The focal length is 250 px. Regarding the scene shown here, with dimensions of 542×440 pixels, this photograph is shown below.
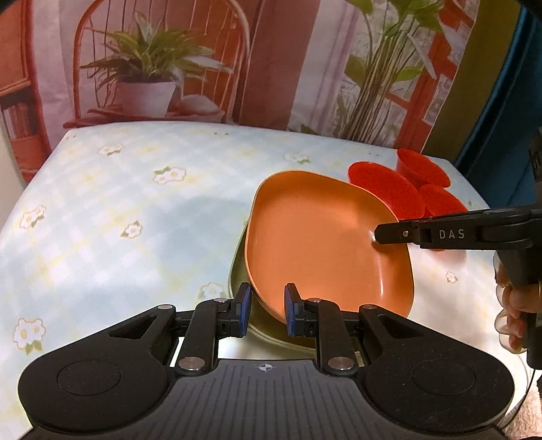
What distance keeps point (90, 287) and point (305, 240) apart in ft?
0.678

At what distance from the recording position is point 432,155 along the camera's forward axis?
2.040ft

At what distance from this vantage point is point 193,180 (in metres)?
0.323

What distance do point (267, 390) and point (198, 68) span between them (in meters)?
0.549

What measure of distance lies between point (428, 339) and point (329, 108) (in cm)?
56.9

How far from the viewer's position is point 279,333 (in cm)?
15.7

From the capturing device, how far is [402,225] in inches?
7.24

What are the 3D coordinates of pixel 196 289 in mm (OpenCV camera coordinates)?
(-63, 55, 221)

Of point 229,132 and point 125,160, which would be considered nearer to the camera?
point 125,160

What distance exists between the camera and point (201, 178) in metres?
0.328

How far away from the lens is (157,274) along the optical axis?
0.222 metres

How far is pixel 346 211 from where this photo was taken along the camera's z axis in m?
0.237

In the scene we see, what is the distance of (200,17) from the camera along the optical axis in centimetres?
35.1

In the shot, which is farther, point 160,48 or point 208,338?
point 160,48

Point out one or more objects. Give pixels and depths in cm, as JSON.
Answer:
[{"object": "orange plate", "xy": [325, 243], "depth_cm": 21.5}, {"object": "table", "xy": [119, 203], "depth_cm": 27.2}]

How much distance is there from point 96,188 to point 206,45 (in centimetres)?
35.1

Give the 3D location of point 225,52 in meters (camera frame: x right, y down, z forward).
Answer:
(-0.081, -0.354, 0.417)

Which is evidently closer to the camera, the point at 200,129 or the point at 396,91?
the point at 200,129
